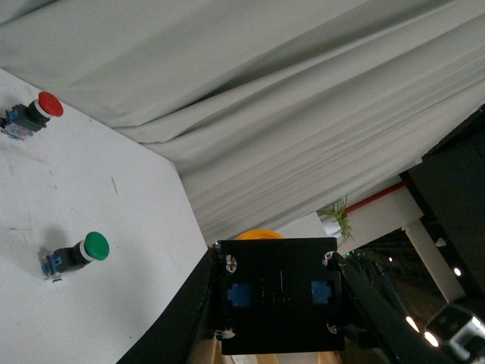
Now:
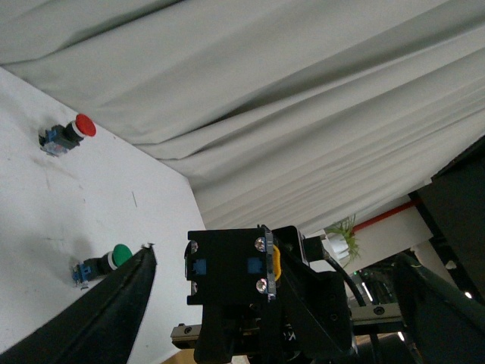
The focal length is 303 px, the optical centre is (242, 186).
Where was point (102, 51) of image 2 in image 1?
[64, 21]
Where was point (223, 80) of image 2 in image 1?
[203, 54]
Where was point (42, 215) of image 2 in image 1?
[4, 204]
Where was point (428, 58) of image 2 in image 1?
[420, 28]
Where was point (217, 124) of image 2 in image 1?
[200, 104]
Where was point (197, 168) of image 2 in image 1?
[183, 152]
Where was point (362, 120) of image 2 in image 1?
[352, 98]
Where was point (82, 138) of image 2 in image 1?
[48, 119]
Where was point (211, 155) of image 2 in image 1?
[196, 137]
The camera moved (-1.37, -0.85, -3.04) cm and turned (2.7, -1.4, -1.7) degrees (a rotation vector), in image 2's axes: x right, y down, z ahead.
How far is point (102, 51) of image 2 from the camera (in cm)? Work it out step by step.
In image 1: (64, 21)
Lens distortion: small
Without the rotation = (64, 21) rotated by (-2.7, 1.4, 1.7) degrees = (82, 36)
Disparity in x = 82 - 102 = -20 px
Pixels from centre = 82 - 242 = -160 px
Depth = (focal length × move right - pixels from centre × move ahead) / disparity = (303 × (-1.37) - (-160) × (-3.04)) / (-20) = (-415.11 - 486.4) / (-20) = -901.51 / (-20) = 45.1 cm
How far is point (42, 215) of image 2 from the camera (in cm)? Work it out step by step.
In image 1: (4, 204)
Lens distortion: small
Without the rotation = (4, 204) rotated by (-2.7, 1.4, 1.7) degrees = (14, 211)
Disparity in x = 14 - 42 = -28 px
Pixels from centre = 14 - 242 = -228 px
Depth = (focal length × move right - pixels from centre × move ahead) / disparity = (303 × (-1.37) - (-228) × (-3.04)) / (-28) = (-415.11 - 693.12) / (-28) = -1108.23 / (-28) = 39.6 cm
